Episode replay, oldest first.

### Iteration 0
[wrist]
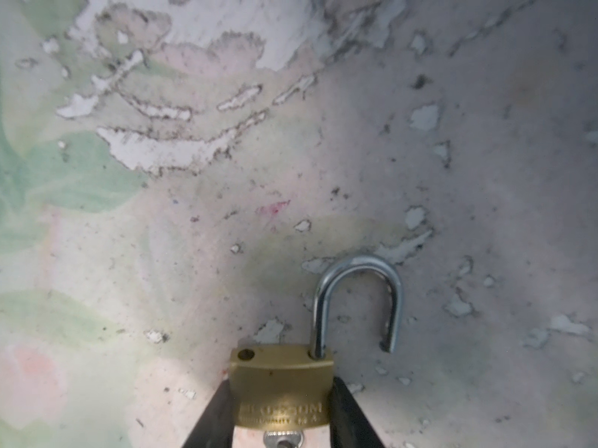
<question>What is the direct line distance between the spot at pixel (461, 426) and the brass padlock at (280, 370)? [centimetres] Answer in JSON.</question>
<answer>{"answer_cm": 7.9}</answer>

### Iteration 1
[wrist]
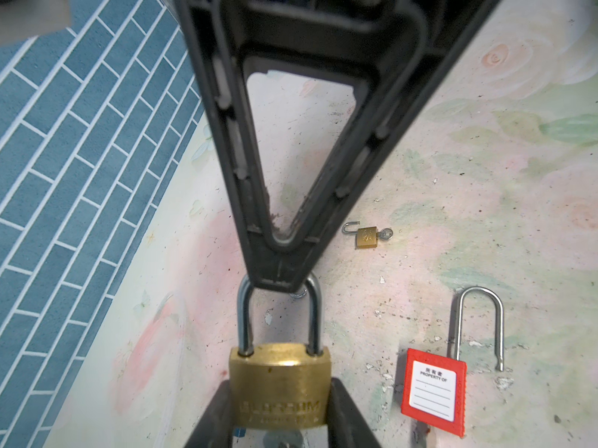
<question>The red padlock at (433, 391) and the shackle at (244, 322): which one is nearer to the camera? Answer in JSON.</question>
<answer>{"answer": "shackle"}</answer>
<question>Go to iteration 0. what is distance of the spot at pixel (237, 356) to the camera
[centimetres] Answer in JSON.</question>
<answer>{"answer_cm": 8.3}</answer>
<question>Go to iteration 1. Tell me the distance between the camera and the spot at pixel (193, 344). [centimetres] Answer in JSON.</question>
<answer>{"answer_cm": 33.2}</answer>
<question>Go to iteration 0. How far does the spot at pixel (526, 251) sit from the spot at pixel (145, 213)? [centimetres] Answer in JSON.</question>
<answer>{"answer_cm": 11.9}</answer>
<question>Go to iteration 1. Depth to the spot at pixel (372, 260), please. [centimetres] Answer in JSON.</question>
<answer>{"answer_cm": 26.9}</answer>
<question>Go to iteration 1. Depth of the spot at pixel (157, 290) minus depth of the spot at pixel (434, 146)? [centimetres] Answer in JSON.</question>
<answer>{"answer_cm": 13.1}</answer>
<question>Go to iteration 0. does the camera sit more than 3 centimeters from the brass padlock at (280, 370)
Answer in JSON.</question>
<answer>{"answer": true}</answer>
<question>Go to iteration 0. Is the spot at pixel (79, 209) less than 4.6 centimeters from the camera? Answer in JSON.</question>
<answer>{"answer": false}</answer>
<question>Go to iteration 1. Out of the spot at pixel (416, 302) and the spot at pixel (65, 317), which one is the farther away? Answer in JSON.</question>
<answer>{"answer": "spot at pixel (65, 317)"}</answer>
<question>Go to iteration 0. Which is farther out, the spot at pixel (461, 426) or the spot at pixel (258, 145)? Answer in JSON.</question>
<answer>{"answer": "spot at pixel (461, 426)"}</answer>
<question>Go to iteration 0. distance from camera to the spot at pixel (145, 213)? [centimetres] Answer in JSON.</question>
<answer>{"answer_cm": 7.6}</answer>
